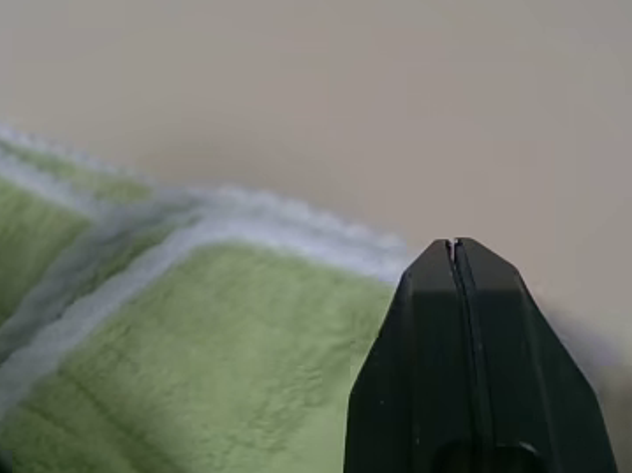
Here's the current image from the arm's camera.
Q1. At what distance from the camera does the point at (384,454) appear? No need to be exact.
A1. 3 inches

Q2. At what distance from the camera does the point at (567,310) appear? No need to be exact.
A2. 7 inches

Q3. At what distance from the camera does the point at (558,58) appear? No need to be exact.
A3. 9 inches

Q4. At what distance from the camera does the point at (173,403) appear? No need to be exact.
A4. 7 inches

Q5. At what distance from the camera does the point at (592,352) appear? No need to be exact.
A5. 7 inches

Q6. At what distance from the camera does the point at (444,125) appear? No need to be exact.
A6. 9 inches

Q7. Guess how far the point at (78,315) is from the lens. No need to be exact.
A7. 8 inches

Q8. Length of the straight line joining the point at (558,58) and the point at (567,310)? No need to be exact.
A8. 4 inches

